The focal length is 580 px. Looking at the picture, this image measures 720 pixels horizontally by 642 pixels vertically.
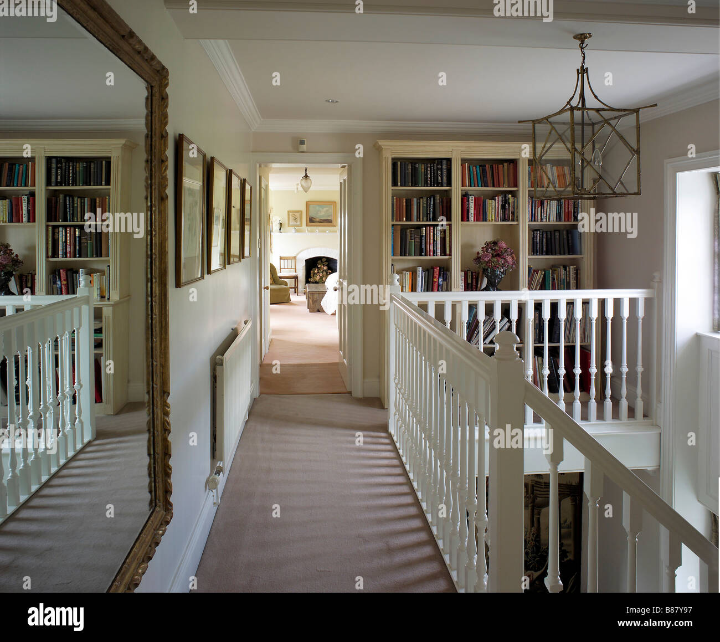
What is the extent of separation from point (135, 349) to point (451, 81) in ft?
9.77

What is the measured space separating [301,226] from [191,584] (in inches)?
432

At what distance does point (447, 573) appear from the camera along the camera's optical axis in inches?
97.0

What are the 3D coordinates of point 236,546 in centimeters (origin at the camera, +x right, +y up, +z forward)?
(-58, -105, 273)

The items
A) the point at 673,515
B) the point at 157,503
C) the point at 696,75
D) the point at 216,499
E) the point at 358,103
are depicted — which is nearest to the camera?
the point at 673,515

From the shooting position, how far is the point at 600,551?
5316 mm

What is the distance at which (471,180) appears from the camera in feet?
16.7

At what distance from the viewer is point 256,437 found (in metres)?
4.19

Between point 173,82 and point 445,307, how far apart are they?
7.52 feet

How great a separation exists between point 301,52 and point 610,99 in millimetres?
2513

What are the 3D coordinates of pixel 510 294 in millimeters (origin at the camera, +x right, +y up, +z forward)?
(1034, 179, 4020)

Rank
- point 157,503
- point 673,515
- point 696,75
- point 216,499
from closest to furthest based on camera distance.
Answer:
point 673,515 → point 157,503 → point 216,499 → point 696,75

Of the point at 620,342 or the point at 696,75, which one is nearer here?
the point at 696,75

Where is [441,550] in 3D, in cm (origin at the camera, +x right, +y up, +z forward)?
(37, -103, 263)

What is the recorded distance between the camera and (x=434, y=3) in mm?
2348

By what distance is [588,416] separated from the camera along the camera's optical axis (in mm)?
4410

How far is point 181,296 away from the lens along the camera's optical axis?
7.85ft

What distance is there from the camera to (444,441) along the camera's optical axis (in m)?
2.58

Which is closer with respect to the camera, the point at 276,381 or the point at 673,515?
the point at 673,515

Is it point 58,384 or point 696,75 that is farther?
point 696,75

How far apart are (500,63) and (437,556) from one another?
2.76 meters

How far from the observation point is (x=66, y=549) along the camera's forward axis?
123cm

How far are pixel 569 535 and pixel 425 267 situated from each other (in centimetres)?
291
